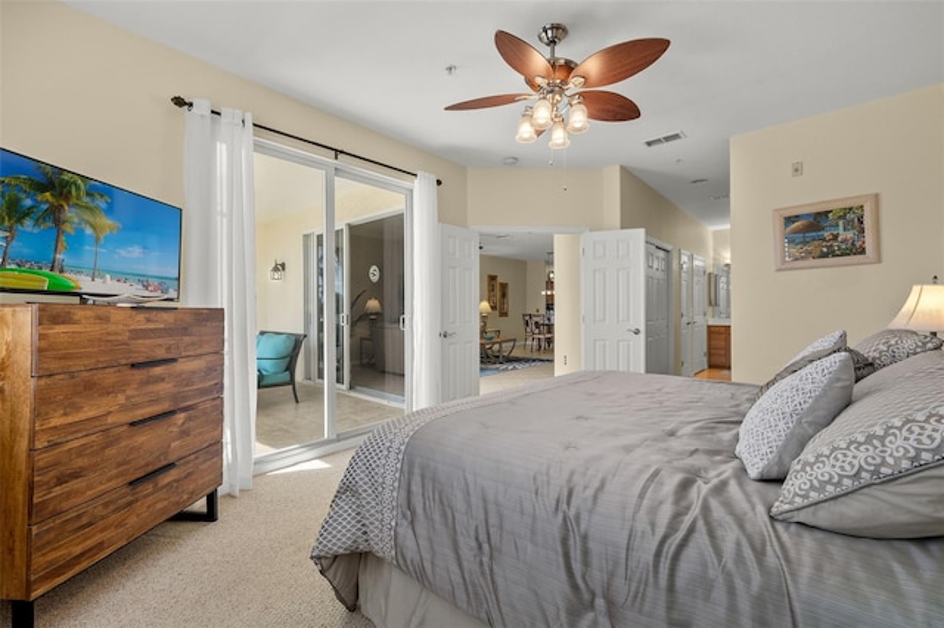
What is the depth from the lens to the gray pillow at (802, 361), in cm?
167.5
